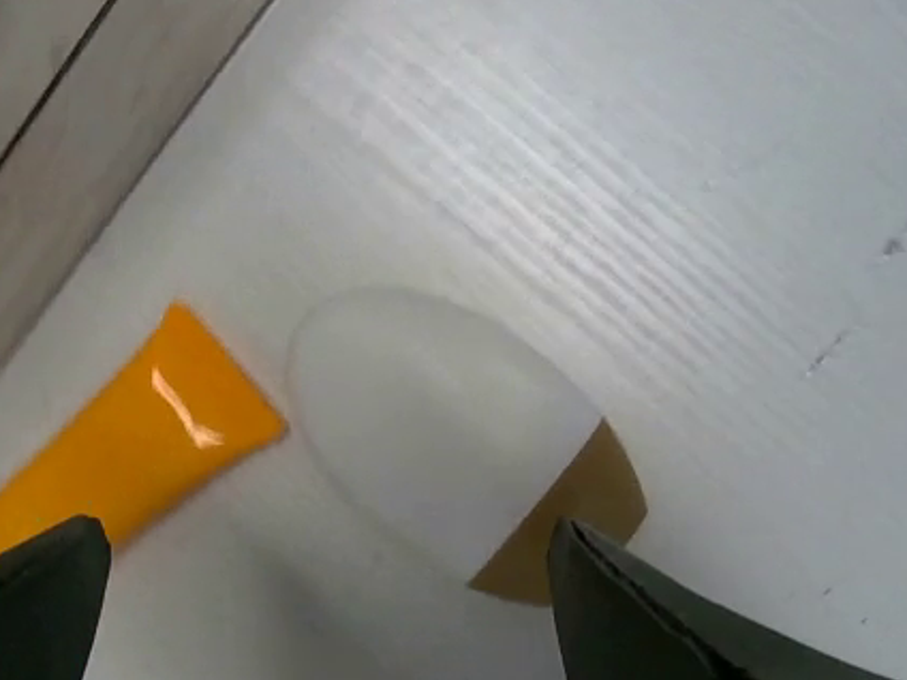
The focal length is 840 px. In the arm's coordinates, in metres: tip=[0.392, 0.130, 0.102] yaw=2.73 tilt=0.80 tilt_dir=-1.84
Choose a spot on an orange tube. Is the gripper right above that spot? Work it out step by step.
Orange tube: pixel (182, 411)
Spot straight below the gripper: (378, 481)
Offset right in the image ~ -0.055 m
Offset up in the image ~ 0.018 m
Image right, in the arm's axes = (cos(yaw), sin(yaw)) = (cos(2.73), sin(2.73)) = (-0.916, 0.400)
Image up, in the arm's axes = (-sin(yaw), cos(yaw)) = (-0.400, -0.916)
Move = offset right * image right + offset up * image up = -0.055 * (-0.916, 0.400) + 0.018 * (-0.400, -0.916) = (0.043, -0.038) m
Target = tip + move = (0.392, 0.130) + (0.043, -0.038) = (0.435, 0.092) m
Length of the move = sqrt(0.043**2 + (-0.038)**2) = 0.057 m
Lined up (within 0.02 m)? 0.057 >= 0.02, so no
